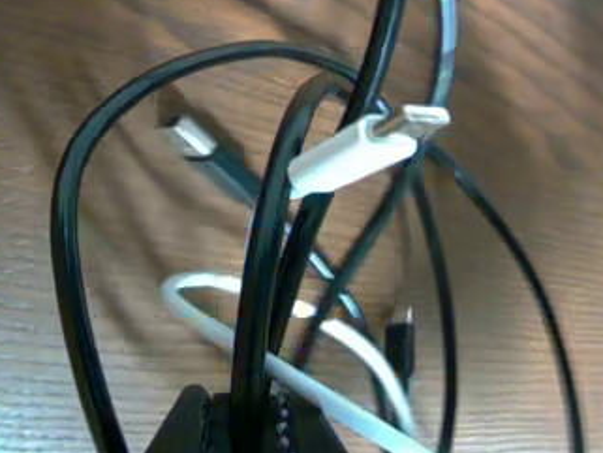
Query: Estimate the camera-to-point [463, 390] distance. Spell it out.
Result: Ten inches
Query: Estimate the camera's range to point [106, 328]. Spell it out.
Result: Seven inches
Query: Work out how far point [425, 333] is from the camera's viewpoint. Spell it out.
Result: Ten inches
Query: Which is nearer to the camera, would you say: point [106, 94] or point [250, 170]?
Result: Point [106, 94]
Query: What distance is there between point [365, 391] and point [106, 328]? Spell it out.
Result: Four inches
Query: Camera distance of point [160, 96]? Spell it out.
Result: Seven inches
